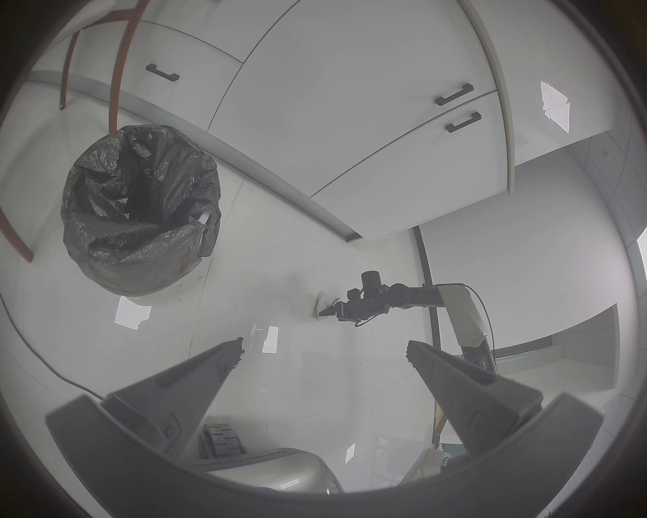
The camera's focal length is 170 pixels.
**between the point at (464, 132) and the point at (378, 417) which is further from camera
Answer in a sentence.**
Between the point at (464, 132) and the point at (378, 417), the one lying at greater depth is the point at (378, 417).

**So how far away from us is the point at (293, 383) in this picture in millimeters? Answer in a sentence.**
The distance from the camera to the point at (293, 383) is 469 mm.

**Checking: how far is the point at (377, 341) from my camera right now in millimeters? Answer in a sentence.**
From the lens, the point at (377, 341) is about 874 mm away.

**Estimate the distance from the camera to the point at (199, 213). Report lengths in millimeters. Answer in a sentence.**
The estimated depth of the point at (199, 213) from the camera is 203 mm.

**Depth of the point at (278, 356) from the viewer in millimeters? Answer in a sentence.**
Seen from the camera, the point at (278, 356) lies at a depth of 468 mm.

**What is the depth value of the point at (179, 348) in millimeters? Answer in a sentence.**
The point at (179, 348) has a depth from the camera of 294 mm.

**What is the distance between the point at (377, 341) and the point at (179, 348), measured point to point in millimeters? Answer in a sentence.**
The distance separating the point at (377, 341) and the point at (179, 348) is roughly 882 mm.

